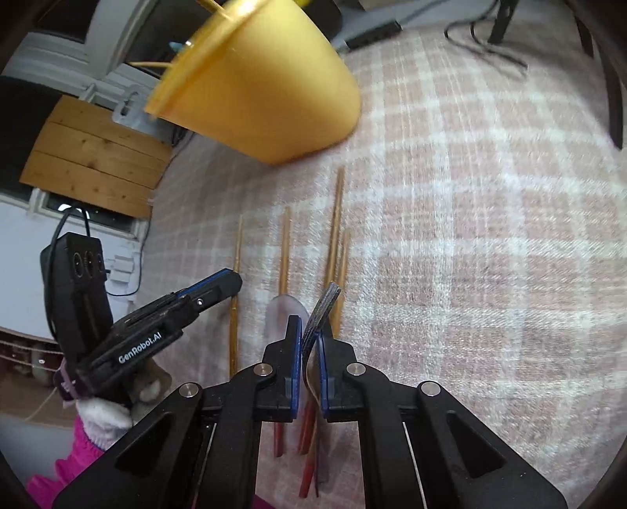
<question>Report the depth difference of the spot at (x=272, y=292) with respect to the spot at (x=384, y=139).
[A] 2.1 cm
[B] 3.9 cm</question>
<answer>[B]</answer>
<question>Measure how far the spot at (x=325, y=73) and the spot at (x=384, y=139) are from each other.
[A] 11.4 cm
[B] 6.7 cm
[C] 19.4 cm</question>
<answer>[B]</answer>
<question>Kindly provide the distance between the spot at (x=157, y=301) and the spot at (x=398, y=147).
[A] 13.1 cm
[B] 4.0 cm
[C] 23.7 cm
[D] 7.3 cm</question>
<answer>[C]</answer>
<question>How much farther than the spot at (x=402, y=186) is the spot at (x=157, y=301) from the camera?
[A] 1.1 cm
[B] 3.9 cm
[C] 2.5 cm
[D] 1.7 cm</question>
<answer>[B]</answer>
<question>Between the spot at (x=402, y=186) and the spot at (x=303, y=150), what's the distance?
[A] 5.9 cm
[B] 3.6 cm
[C] 9.8 cm
[D] 2.2 cm</question>
<answer>[C]</answer>
<question>which one closer to camera, the spot at (x=398, y=147) or the spot at (x=325, y=73)?
[A] the spot at (x=398, y=147)
[B] the spot at (x=325, y=73)</question>
<answer>[B]</answer>
<question>distance camera the spot at (x=303, y=150)
[A] 19.9 cm
[B] 31.9 cm</question>
<answer>[A]</answer>
